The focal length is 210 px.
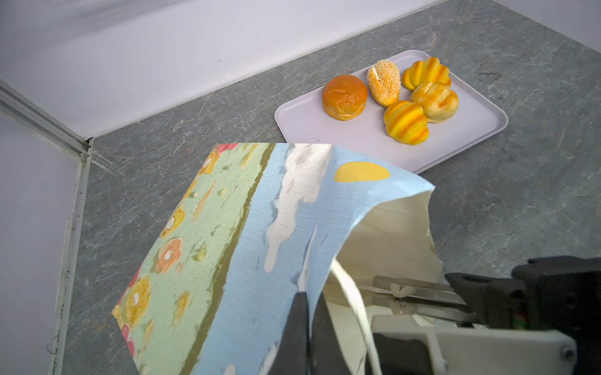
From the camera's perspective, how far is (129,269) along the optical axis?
349 millimetres

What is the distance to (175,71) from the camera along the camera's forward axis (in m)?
0.504

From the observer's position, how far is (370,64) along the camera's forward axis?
1.698 feet

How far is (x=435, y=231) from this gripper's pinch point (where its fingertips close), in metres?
0.300

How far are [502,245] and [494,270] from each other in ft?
0.128

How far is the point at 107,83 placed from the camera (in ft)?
1.542

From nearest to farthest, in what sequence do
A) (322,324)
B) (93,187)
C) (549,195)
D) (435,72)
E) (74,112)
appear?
(322,324) → (549,195) → (435,72) → (93,187) → (74,112)

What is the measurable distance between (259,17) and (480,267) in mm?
623

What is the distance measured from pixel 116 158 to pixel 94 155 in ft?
0.212

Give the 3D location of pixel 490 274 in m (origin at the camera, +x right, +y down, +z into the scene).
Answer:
(0.252, 0.113, 0.285)

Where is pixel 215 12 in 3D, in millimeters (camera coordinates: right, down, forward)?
(-192, -351, 457)

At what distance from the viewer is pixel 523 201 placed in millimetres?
325

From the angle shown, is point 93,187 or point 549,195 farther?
point 93,187

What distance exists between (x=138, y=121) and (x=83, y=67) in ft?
0.413

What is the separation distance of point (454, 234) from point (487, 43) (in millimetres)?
480

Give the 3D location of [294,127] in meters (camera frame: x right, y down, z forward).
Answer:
(-0.022, -0.115, 0.447)

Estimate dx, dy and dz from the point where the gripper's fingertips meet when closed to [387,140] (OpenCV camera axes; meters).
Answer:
(0.159, -0.130, 0.310)

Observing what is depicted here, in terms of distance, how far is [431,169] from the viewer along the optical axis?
0.367 metres

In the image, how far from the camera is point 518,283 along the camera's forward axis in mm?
119

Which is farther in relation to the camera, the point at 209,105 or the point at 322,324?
the point at 209,105

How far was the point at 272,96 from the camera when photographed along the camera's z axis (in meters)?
0.505

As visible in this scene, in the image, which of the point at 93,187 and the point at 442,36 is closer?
the point at 93,187

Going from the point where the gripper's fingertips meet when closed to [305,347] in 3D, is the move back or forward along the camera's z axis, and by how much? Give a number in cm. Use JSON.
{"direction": "back", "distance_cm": 2.8}

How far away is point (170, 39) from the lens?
18.05 inches

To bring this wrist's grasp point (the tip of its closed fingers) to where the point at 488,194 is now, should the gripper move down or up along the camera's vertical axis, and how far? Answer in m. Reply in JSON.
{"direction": "up", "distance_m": 0.036}

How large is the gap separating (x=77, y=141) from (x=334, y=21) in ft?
2.326

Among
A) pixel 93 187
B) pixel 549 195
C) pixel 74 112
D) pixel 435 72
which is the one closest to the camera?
pixel 549 195
